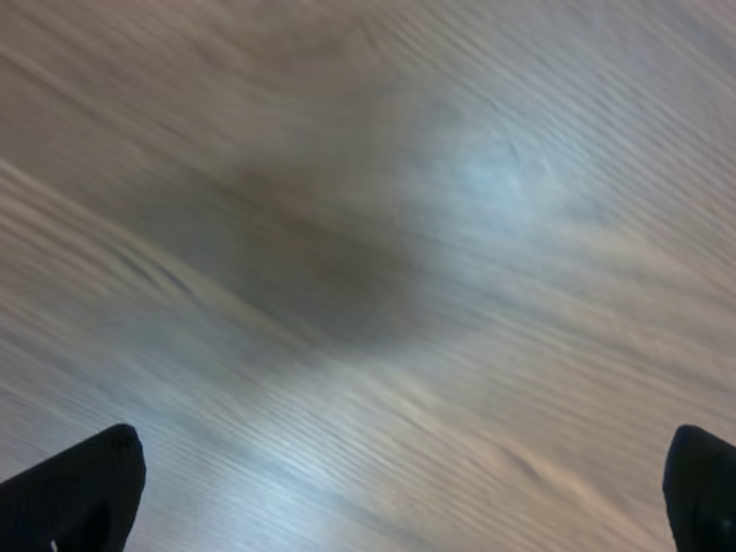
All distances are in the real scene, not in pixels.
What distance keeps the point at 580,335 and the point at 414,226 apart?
0.100 m

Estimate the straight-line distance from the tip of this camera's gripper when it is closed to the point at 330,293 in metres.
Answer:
0.148

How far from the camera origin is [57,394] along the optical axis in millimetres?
250

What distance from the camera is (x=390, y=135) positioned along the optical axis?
0.223 meters

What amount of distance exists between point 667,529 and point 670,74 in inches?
9.48

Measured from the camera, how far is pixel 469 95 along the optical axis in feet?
0.719

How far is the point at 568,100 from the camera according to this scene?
21.9cm

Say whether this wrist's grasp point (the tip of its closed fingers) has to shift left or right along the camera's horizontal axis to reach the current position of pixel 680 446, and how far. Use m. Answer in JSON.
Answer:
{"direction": "right", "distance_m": 0.052}

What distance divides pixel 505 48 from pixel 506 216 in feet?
0.243

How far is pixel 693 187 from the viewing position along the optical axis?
0.744ft

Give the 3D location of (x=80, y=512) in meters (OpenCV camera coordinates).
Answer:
(-0.044, 0.037, 0.078)

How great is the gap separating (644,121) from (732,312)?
107 millimetres

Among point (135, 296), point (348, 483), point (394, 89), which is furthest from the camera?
point (348, 483)

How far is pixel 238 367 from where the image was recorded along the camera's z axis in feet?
0.811

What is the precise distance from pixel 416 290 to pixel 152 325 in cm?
12.7

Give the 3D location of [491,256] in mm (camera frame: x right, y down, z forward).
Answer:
(59, -9, 235)

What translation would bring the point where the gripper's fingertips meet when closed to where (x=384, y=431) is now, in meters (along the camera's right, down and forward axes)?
(0.004, 0.046, 0.159)

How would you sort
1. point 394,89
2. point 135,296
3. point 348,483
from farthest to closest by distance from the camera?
point 348,483, point 135,296, point 394,89

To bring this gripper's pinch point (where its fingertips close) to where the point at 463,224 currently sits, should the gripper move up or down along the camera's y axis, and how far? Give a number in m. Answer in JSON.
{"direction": "up", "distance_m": 0.058}

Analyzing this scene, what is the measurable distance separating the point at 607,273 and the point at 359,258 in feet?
0.396

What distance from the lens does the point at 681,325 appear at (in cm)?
24.1

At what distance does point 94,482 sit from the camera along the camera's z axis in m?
0.081

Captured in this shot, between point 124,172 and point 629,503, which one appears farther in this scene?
point 629,503

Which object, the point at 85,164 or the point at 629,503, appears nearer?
the point at 85,164

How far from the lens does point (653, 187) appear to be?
22.7 cm

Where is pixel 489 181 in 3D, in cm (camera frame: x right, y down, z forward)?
(5.6, -4.3, 22.7)

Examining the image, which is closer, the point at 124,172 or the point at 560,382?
the point at 124,172
